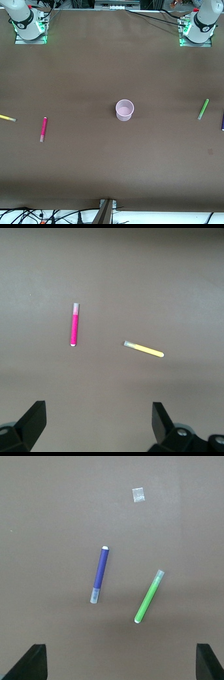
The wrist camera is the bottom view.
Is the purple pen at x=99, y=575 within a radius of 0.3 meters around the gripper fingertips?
nope
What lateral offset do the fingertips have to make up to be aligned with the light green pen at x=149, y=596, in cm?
The sideways correction needed to align the end effector with the light green pen at x=149, y=596 is 3.5 centimeters to the right.
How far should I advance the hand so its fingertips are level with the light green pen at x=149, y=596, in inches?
Along the tool axis, the light green pen at x=149, y=596 sits beyond the tool tip by 15.7 inches.
